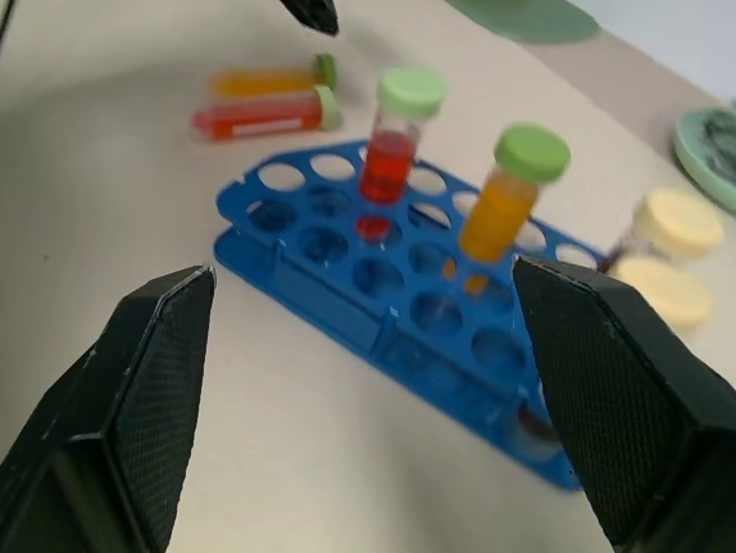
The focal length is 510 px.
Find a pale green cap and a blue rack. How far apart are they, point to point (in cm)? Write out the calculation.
Pale green cap: at (412, 94), depth: about 24.8 cm
Blue rack: at (378, 295), depth: about 26.0 cm
Gap in the image plane: about 10.1 cm
Depth gap = 26.0 - 24.8 = 1.2 cm
Straight-line distance = sqrt(gap in the image plane^2 + depth gap^2) = sqrt(10.1^2 + 1.2^2) = 10.2 cm
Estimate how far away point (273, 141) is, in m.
0.390
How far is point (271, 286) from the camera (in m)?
0.290
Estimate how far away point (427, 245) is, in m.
0.287
